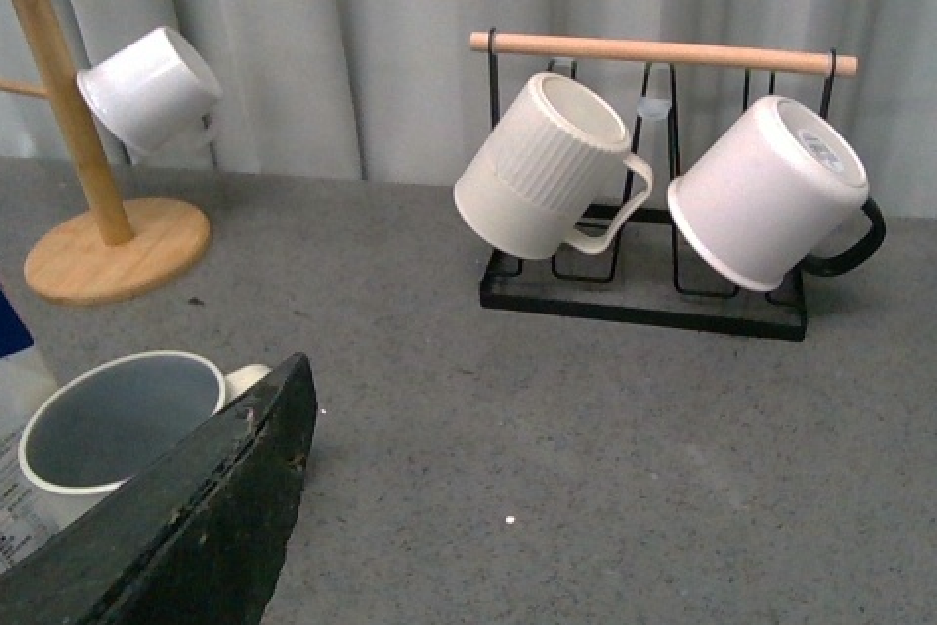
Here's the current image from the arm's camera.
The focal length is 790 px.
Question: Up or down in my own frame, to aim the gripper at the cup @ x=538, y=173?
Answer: down

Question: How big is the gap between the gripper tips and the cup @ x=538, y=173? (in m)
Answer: approx. 0.382 m

